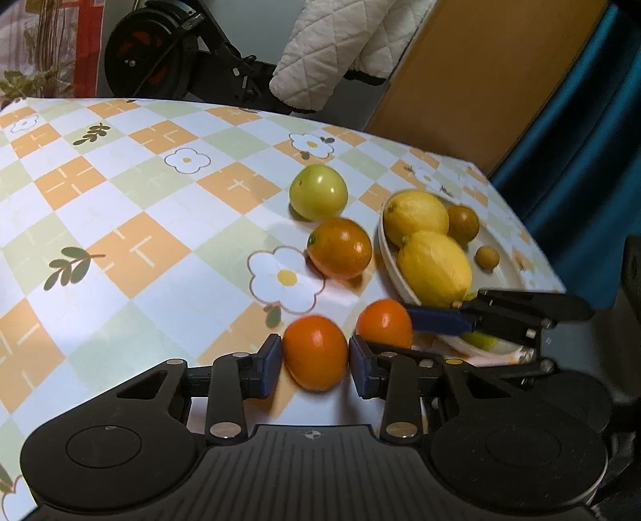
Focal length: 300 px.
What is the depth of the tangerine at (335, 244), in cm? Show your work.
Physical span ≈ 4.3 cm
Endpoints: (318, 226), (362, 271)
Span in the image = sqrt((362 - 318)^2 + (271 - 226)^2) = 63 px
Depth = focal length * physical span / span in the image = 300 * 4.3 / 63 = 20.5 cm
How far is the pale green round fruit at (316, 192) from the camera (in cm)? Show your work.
Physical span ≈ 4.6 cm
Endpoints: (289, 195), (347, 189)
Span in the image = sqrt((347 - 289)^2 + (195 - 189)^2) = 58 px
Depth = focal length * physical span / span in the image = 300 * 4.6 / 58 = 23.8 cm
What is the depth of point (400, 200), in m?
0.230
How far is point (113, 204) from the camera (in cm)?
18.6
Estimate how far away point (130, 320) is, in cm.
14.7
